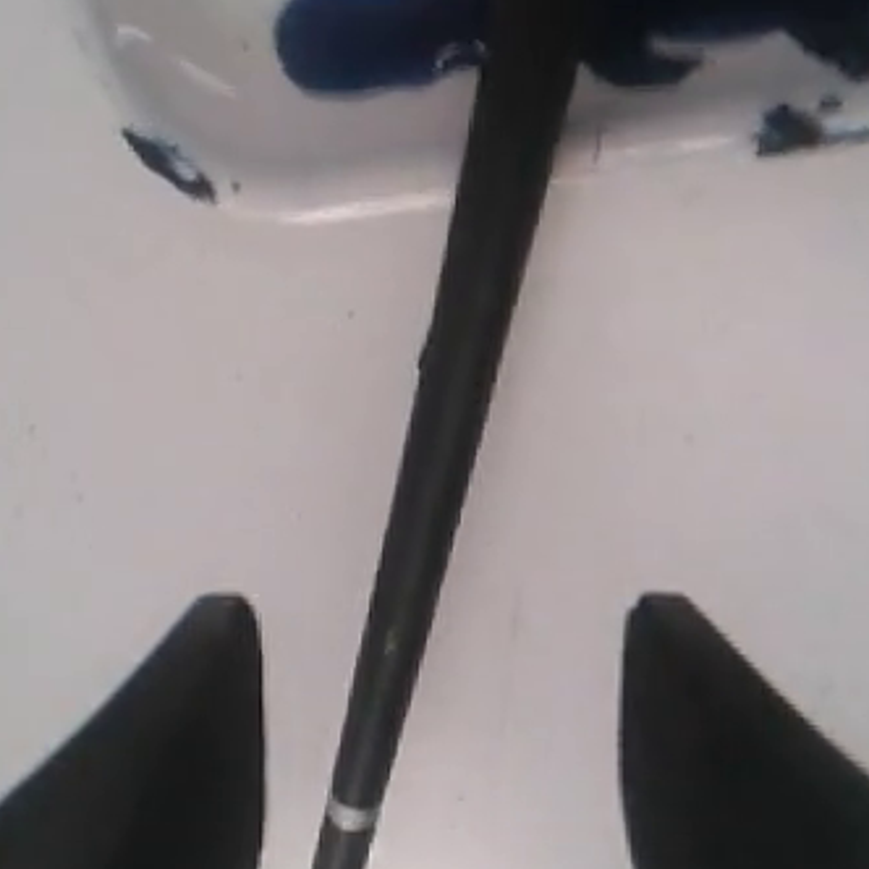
Measured from the fingertips, the brush seen at (441,456) is 0.09 m away.
